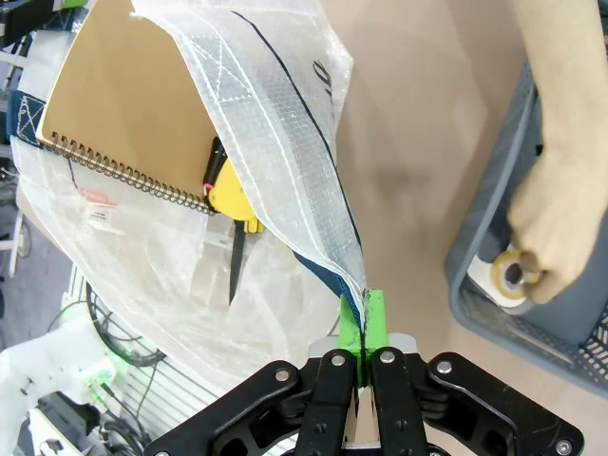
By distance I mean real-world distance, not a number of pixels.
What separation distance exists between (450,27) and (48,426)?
1.26 meters

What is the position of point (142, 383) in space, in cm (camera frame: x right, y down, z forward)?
(-32.1, 29.8, 62.2)

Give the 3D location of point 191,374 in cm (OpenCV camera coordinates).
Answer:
(-20.0, 25.4, 59.2)

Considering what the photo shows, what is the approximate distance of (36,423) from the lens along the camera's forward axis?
28.68 inches

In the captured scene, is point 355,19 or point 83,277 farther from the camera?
point 83,277

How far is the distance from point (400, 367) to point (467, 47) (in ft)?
1.23

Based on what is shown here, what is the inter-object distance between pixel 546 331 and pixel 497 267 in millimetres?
92

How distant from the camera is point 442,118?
1.075ft

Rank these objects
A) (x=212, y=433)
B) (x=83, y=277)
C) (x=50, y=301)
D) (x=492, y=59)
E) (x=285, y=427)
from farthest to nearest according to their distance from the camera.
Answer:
(x=50, y=301) > (x=83, y=277) > (x=492, y=59) > (x=285, y=427) > (x=212, y=433)

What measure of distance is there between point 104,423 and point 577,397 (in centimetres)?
92.9

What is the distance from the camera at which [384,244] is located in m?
0.34

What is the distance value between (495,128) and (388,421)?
340mm

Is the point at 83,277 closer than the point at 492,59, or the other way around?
the point at 492,59

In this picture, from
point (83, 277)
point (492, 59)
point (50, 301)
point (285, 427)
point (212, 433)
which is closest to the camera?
point (212, 433)

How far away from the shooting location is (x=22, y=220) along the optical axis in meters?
2.11

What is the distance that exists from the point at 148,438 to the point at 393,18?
0.86 m

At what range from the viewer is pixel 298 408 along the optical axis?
9.6cm

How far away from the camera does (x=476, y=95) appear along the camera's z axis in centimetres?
31.8

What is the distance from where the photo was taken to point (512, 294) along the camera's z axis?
0.29 metres

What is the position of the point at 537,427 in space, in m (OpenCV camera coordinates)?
(0.061, 0.048, 0.064)

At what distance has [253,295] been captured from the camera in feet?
1.21

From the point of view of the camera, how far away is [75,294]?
0.68 metres

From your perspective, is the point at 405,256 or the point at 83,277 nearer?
the point at 405,256
